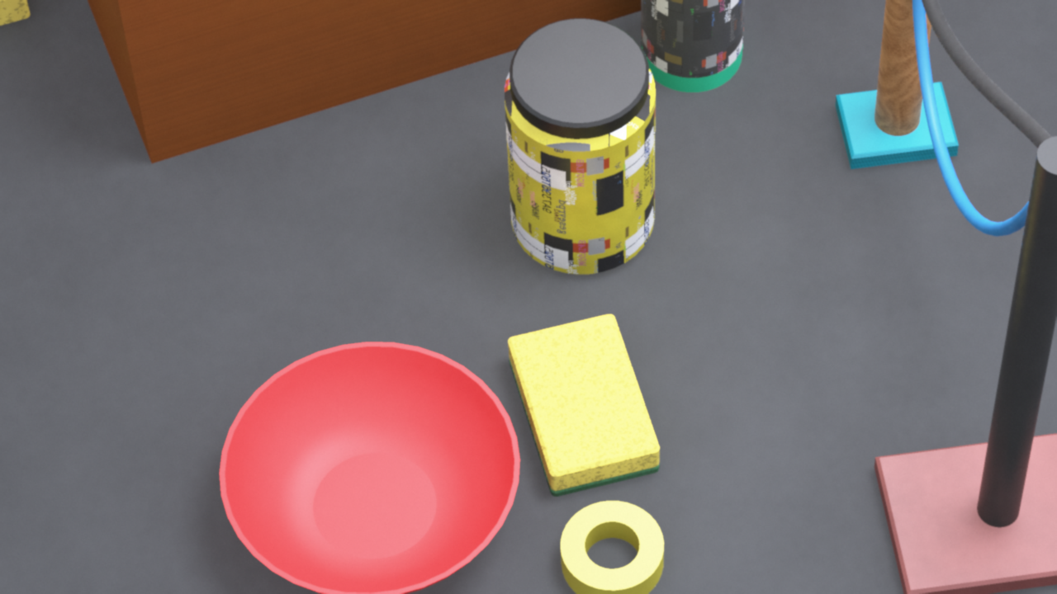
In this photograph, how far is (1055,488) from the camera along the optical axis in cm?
186.1

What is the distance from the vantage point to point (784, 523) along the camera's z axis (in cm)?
187.0

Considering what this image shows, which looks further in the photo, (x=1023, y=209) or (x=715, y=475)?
(x=715, y=475)

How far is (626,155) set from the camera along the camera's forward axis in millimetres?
1884

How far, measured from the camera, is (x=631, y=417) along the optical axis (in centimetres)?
188.5

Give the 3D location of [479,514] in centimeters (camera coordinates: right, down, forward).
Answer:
(-2.9, 12.7, 185.8)

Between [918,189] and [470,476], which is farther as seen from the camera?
[918,189]

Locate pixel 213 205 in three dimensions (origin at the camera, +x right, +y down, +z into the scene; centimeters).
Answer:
(-19.9, -5.8, 201.5)

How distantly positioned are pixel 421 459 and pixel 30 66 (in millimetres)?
406

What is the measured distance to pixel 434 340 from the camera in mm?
1951

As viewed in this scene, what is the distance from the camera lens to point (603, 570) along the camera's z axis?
6.015ft

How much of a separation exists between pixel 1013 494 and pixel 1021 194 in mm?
257

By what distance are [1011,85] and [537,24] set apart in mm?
308

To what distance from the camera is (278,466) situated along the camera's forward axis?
1.885 metres

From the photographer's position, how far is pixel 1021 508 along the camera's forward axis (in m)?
1.854

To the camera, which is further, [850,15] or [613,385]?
[850,15]

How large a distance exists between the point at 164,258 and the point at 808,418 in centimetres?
41.5
